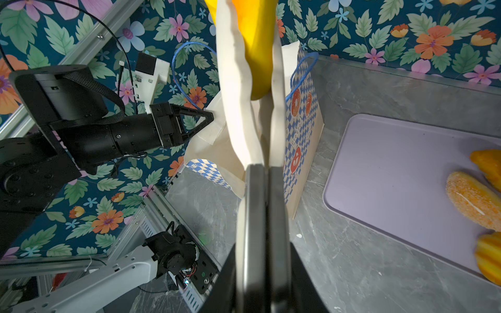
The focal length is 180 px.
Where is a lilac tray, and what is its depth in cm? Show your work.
Position in the image: (397, 159)
Opposite edges: (402, 242), (424, 125)
Size in the image = sqrt((424 - 402)^2 + (242 - 125)^2) = 119 px
Actual size ≈ 27.1 cm
Distance = focal length * actual size / size in the image = 180 * 27.1 / 119 = 41.0 cm
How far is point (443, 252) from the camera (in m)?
0.34
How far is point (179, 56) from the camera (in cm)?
58.8
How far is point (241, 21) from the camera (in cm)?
8.7
